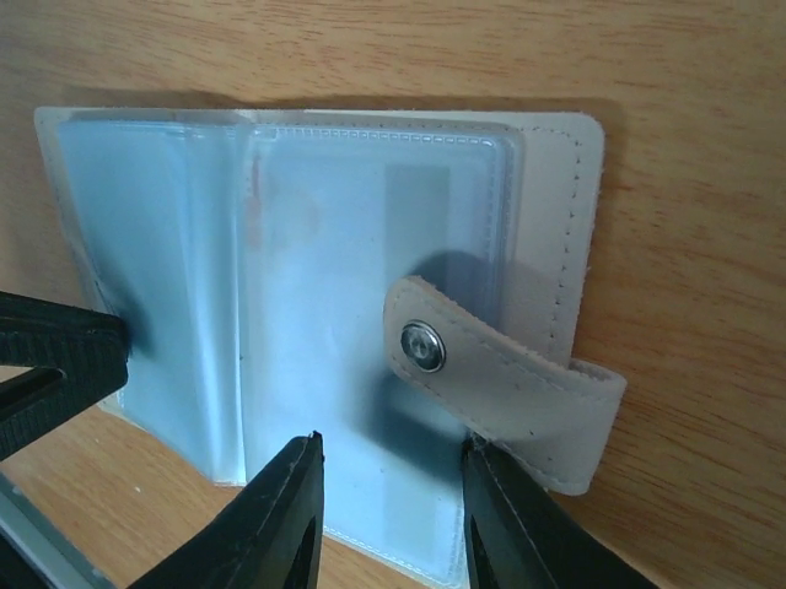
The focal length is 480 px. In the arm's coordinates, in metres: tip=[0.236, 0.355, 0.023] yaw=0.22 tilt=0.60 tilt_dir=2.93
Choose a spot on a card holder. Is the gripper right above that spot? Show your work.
Card holder: at (555, 198)
Where the gripper would land: (407, 449)
Offset right in the image ≈ 0.026 m
Offset up in the image ≈ 0.052 m
Image right, in the arm's axes = (cos(yaw), sin(yaw)) = (cos(0.22), sin(0.22)) = (0.976, 0.218)
Image up, in the arm's axes = (-sin(yaw), cos(yaw)) = (-0.218, 0.976)
Move = offset right × image right + offset up × image up = 0.026 × (0.976, 0.218) + 0.052 × (-0.218, 0.976) = (0.014, 0.056) m
New position = tip + move = (0.236, 0.355) + (0.014, 0.056) = (0.250, 0.411) m
Distance to move = √(0.014² + 0.056²) = 0.058 m
Lined up (within 0.02 m)? 0.058 ≥ 0.02, so no
